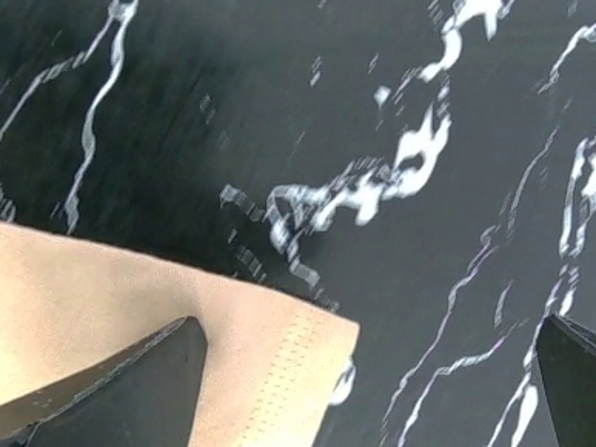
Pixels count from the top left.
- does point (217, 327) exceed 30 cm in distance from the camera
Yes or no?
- No.
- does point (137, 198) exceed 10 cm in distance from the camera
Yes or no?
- Yes.
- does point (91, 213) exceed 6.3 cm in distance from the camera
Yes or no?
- Yes.
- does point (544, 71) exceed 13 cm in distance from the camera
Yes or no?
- Yes.
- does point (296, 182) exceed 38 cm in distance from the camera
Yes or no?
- No.
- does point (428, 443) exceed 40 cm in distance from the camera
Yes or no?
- No.
